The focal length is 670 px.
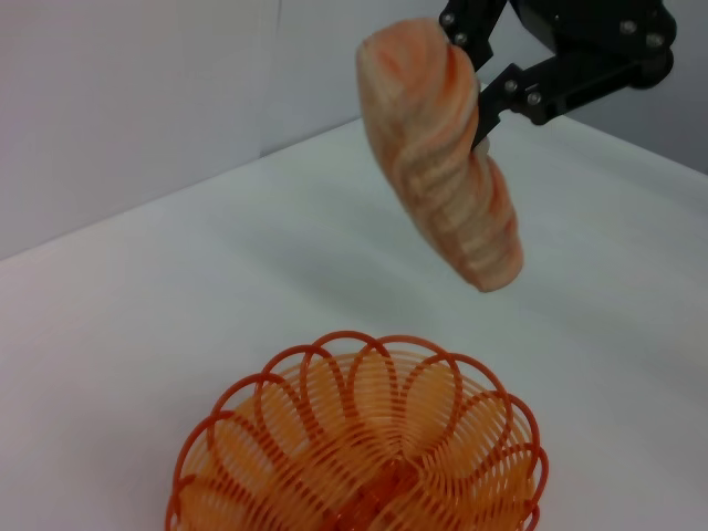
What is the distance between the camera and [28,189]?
1.261ft

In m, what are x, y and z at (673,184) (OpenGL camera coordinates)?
(0.331, 0.086, -0.689)

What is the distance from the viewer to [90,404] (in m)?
0.33

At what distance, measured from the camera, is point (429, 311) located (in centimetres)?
43.7

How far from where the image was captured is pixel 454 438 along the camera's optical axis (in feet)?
1.09

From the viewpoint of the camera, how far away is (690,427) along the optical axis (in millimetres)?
397

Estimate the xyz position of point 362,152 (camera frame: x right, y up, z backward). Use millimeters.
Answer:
(14, 105, -607)

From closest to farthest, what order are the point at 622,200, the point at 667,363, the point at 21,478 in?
the point at 21,478
the point at 667,363
the point at 622,200

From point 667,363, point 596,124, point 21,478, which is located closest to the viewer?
point 21,478

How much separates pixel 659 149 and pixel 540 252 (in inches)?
13.66

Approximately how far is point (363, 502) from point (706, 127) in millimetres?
639

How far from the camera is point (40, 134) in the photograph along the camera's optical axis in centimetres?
37.2

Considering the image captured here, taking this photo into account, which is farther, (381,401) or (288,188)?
(288,188)

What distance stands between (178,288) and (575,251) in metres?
0.31

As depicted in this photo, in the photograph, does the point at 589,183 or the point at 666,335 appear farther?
the point at 589,183

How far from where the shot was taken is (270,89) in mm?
518

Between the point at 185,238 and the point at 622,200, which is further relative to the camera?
the point at 622,200

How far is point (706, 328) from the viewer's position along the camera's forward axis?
0.49 metres

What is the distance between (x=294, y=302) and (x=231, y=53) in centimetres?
18.0

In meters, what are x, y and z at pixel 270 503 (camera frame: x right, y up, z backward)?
(-0.032, -0.101, -0.290)

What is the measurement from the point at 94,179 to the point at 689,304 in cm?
42.8

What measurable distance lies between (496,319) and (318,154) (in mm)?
229

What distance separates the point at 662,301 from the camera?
503 millimetres
